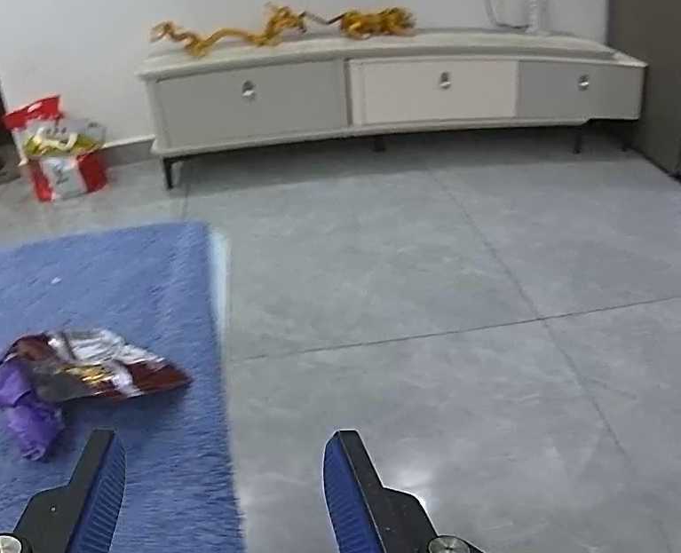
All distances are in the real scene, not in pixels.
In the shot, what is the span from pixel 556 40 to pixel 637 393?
1.43 metres

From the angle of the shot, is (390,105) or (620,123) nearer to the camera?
(390,105)

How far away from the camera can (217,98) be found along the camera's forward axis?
5.262 ft

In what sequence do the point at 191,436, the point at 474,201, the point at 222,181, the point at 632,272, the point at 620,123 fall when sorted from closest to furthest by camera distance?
1. the point at 191,436
2. the point at 632,272
3. the point at 474,201
4. the point at 222,181
5. the point at 620,123

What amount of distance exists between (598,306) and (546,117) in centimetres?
93.3

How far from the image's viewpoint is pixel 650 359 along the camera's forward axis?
1.02 m

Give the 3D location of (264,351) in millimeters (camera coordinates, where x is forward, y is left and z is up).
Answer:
(1069, 150, -148)

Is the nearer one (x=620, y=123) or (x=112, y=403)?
(x=112, y=403)

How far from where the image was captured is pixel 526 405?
3.060 feet

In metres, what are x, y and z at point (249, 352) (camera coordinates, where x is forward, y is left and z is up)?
(1.064, 0.179, -0.151)

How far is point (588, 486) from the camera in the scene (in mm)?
778

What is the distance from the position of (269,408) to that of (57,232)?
1.05 m

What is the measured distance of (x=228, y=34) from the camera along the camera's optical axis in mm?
1673

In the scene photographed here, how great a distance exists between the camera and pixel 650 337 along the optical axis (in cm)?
107.2

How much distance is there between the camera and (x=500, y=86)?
175.0 centimetres

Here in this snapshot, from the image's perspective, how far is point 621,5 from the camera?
1.82 meters

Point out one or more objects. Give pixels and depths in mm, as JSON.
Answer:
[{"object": "grey tiled floor", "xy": [524, 323], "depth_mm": 1124}, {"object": "TV cabinet", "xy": [391, 92], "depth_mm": 1705}, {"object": "red bag", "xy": [58, 161], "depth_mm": 1668}]

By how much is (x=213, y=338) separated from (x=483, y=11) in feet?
6.37
